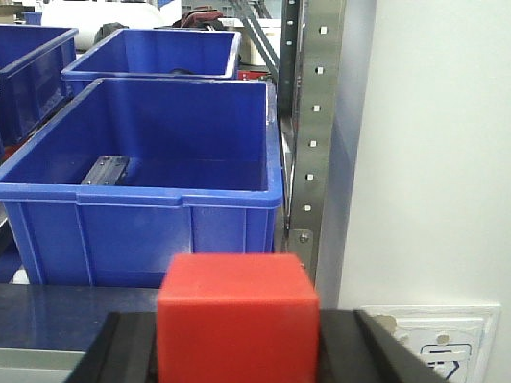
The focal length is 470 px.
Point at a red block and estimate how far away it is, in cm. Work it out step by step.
Pixel: (238, 319)
Edges: (158, 349), (316, 349)
Size in pixels = 316 - 158 = 158 px
Actual size: about 3.1 cm
Depth = focal length * actual size / size in pixels = 470 * 3.1 / 158 = 9.2 cm
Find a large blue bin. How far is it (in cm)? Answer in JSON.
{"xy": [181, 208], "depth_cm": 54.5}
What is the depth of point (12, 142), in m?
0.996
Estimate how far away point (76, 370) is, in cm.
9.3
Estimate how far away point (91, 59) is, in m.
1.048
